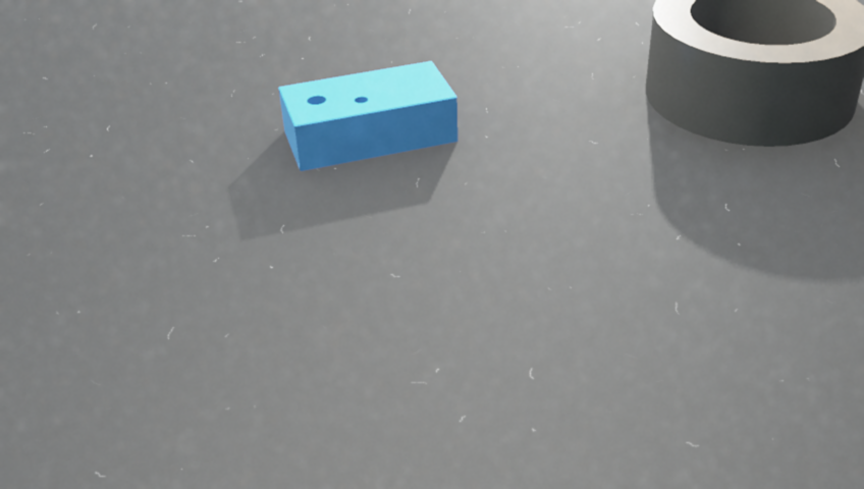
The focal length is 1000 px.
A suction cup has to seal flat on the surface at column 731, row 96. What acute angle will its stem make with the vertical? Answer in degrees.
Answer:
90
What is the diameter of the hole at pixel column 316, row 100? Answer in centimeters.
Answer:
1.0
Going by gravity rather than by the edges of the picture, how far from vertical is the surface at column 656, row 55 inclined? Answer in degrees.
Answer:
0
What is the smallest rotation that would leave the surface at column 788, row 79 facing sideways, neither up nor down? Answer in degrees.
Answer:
0
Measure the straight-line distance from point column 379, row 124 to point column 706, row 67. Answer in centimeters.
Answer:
16.9
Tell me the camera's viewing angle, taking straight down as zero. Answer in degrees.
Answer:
53
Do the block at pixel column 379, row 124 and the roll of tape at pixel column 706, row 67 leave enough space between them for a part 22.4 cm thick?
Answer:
no
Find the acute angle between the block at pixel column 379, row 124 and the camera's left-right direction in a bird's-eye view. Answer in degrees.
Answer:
17
